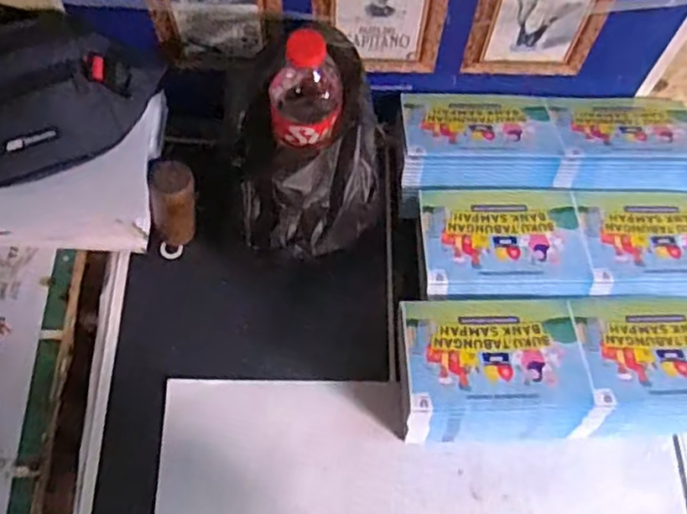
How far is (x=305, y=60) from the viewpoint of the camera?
540 millimetres

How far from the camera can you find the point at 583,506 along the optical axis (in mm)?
600

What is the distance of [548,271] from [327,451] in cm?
26.4

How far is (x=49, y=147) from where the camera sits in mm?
578

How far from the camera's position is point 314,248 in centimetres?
62.9

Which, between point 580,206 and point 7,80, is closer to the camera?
point 7,80

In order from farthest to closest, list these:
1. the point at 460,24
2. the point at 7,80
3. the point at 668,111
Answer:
the point at 668,111
the point at 460,24
the point at 7,80

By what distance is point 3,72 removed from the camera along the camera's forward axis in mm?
567

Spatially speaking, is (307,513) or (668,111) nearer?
(307,513)

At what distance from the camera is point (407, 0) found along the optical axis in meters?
0.601

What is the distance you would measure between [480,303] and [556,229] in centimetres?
10.9

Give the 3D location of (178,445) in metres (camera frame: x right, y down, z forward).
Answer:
(-0.152, 0.173, 0.605)

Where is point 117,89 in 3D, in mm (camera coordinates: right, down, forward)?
(-199, -148, 587)

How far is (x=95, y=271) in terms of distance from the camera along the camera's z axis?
672 millimetres

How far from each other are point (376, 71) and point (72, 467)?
1.567 ft

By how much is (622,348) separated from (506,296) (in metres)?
0.109

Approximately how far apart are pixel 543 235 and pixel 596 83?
7.89 inches

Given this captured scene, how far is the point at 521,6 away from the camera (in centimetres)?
60.5

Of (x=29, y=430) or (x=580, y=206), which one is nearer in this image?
(x=29, y=430)

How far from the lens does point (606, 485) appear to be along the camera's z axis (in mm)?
606

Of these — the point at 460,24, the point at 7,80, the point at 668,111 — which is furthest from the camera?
the point at 668,111

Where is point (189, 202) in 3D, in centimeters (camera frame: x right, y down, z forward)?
(-14.7, -5.2, 63.0)

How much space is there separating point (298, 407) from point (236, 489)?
90mm
